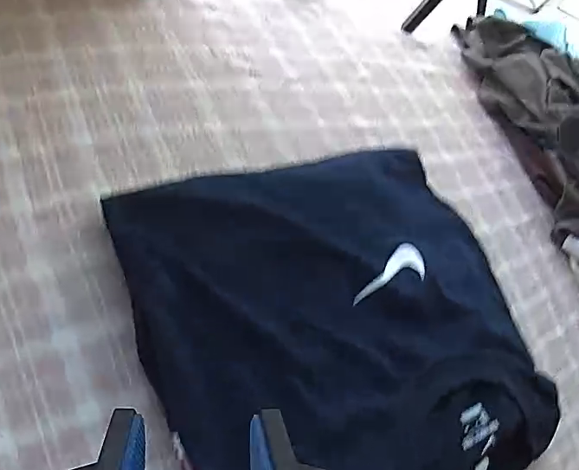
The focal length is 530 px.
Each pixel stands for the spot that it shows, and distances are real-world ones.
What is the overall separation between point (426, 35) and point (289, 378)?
487 millimetres

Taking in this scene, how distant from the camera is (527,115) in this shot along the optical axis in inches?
21.99

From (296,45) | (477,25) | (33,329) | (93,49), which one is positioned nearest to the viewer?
(33,329)

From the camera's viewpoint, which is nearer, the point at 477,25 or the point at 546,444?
the point at 546,444

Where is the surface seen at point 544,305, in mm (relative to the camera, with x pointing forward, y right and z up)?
(461, 245, -60)

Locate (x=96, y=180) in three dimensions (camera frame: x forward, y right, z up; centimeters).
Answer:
(28.1, -10.6, 3.2)

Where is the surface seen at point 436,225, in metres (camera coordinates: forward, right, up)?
(0.366, 0.104, 0.008)

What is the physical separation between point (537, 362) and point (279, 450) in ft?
1.289

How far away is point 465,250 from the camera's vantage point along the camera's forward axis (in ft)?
1.209

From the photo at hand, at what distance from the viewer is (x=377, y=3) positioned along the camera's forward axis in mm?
574

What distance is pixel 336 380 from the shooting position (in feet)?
0.884

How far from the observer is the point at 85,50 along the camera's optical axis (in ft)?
1.058

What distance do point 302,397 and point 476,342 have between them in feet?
0.445

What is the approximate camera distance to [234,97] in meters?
0.370

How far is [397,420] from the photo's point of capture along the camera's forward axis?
276 millimetres

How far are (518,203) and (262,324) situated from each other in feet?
1.205

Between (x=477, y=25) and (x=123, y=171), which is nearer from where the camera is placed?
(x=123, y=171)

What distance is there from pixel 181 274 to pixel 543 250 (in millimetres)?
400

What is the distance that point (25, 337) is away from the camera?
0.223 meters

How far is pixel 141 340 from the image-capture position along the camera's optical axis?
0.247 m

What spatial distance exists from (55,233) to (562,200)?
493 mm

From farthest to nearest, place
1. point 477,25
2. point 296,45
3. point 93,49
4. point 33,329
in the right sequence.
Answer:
point 477,25 → point 296,45 → point 93,49 → point 33,329

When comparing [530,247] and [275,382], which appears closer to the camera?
[275,382]
